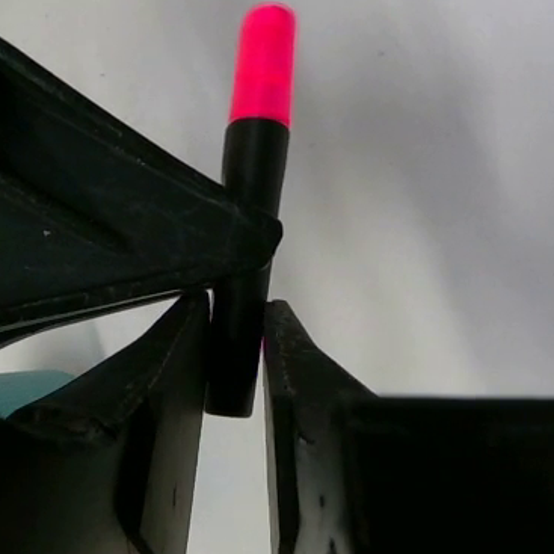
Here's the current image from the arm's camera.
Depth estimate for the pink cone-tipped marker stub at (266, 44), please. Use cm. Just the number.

15

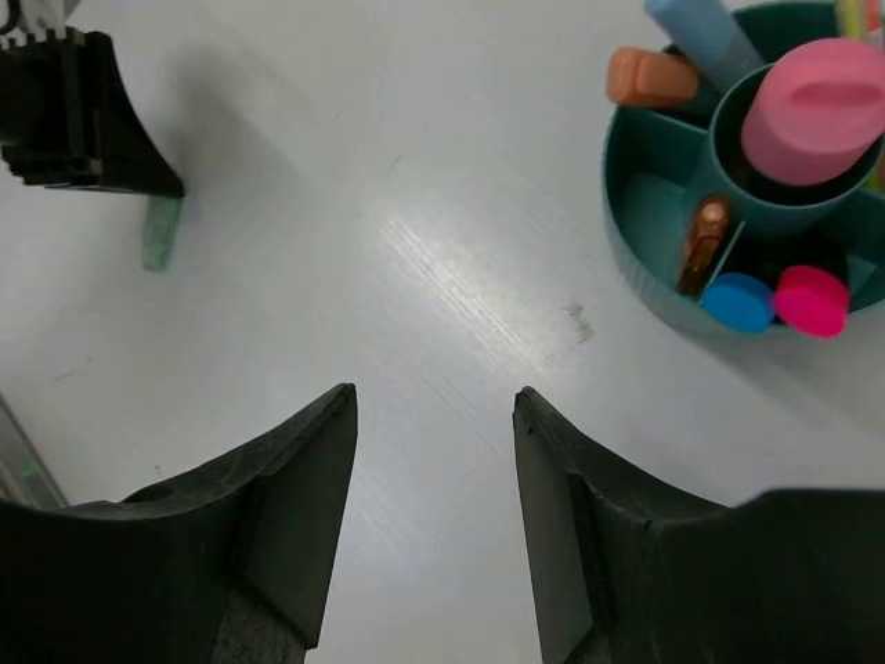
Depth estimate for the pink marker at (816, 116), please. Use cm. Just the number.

18

